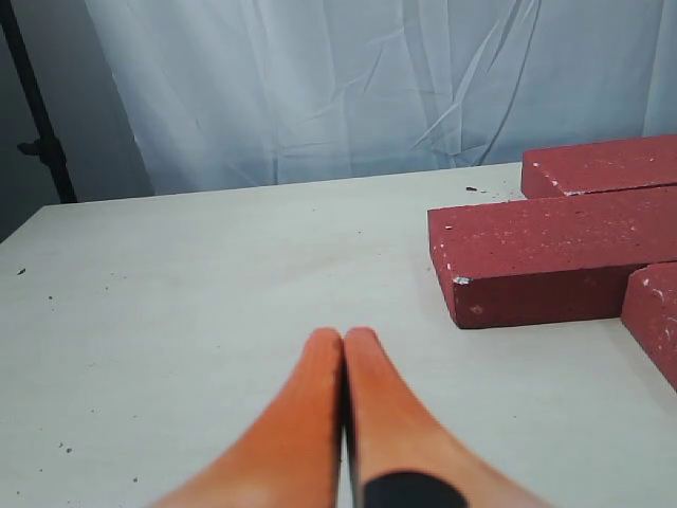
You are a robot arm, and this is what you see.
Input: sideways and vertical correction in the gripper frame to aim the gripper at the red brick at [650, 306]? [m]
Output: Right by 0.209 meters, down by 0.100 meters
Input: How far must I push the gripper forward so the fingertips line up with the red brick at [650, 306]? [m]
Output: 0.213 meters
